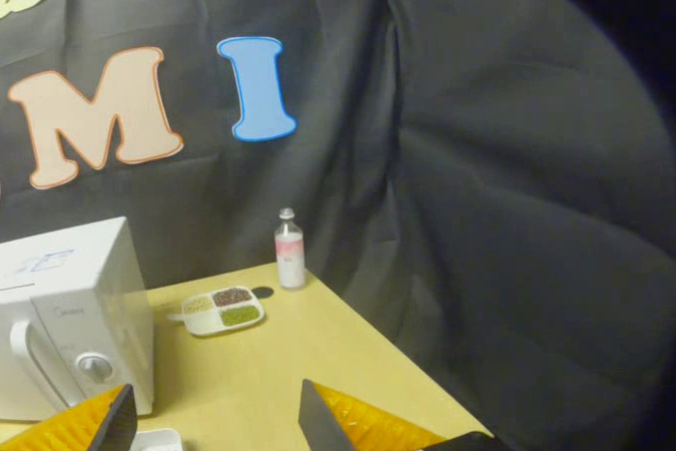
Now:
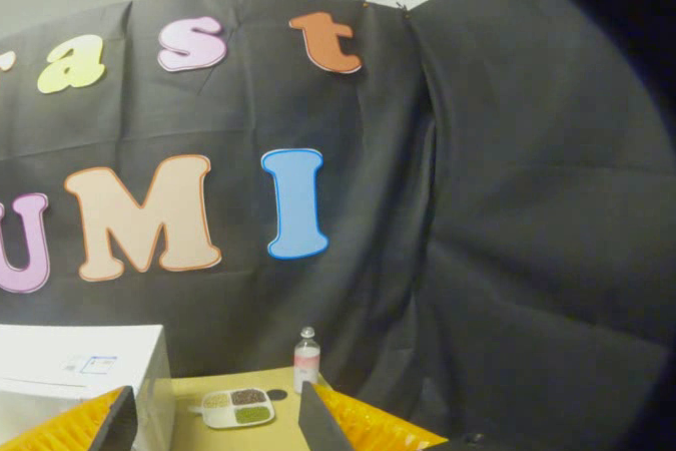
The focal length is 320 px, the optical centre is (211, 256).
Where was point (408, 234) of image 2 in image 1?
[378, 121]
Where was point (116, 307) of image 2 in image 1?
[74, 213]
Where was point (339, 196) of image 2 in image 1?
[302, 81]
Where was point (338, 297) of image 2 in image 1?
[312, 184]
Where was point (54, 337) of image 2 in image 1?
[7, 249]
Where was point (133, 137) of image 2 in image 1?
[79, 42]
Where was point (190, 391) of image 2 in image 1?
[168, 299]
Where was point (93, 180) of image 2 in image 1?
[38, 85]
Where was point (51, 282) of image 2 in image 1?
[3, 201]
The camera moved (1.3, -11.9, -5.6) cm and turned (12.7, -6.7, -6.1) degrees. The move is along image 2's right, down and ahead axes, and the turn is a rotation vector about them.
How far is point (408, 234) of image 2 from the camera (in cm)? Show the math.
Same point in image 1: (378, 121)
Lens distortion: too large to triangulate
Depth by eye: about 72.5 cm
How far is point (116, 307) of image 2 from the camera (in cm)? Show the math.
Same point in image 1: (74, 213)
Lens distortion: too large to triangulate
Depth by eye: about 74.8 cm
